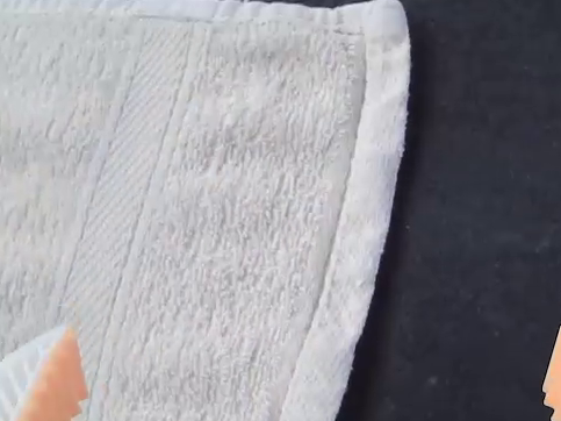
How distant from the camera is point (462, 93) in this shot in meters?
0.18

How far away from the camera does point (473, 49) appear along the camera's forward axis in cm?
18.7

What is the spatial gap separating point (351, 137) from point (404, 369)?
67 millimetres

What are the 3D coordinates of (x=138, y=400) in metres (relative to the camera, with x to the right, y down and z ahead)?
(-0.041, 0.054, 0.174)

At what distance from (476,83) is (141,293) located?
118 millimetres

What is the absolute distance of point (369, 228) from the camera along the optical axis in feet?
0.57

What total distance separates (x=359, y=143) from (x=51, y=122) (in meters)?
0.10

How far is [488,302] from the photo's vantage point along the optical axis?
165 mm

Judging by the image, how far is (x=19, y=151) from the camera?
0.675 feet

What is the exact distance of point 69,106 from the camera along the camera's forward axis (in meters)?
0.21

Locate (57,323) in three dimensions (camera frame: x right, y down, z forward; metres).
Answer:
(-0.070, 0.034, 0.186)

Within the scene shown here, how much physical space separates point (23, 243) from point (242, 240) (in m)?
0.08

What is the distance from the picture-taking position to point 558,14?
0.18 metres

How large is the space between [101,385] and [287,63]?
11.3 cm

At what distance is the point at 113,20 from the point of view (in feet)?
0.70

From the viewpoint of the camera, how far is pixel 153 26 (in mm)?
209

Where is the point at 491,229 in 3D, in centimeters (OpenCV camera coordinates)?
(5.9, 0.5, 17.0)

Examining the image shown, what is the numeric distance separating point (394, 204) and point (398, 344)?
3.9cm
